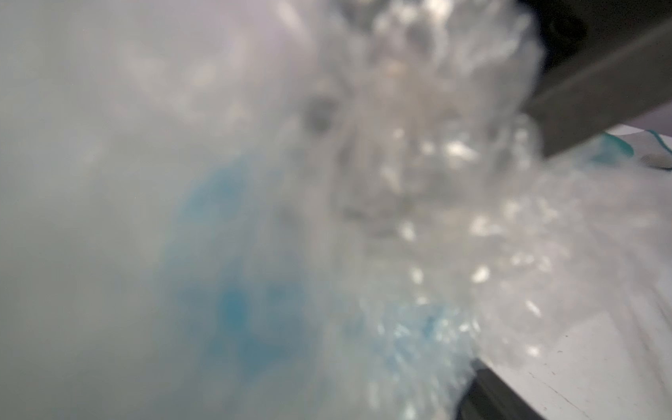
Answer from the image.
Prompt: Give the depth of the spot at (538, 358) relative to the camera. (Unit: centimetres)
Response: 21.7cm

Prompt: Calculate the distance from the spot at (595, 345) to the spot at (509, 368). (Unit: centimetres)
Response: 7.5cm

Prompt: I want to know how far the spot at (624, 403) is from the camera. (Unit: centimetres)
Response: 20.2cm

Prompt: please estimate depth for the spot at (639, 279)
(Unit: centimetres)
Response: 26.0cm

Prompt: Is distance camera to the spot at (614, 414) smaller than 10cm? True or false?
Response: false

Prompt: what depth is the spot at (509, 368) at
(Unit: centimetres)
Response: 21.3cm

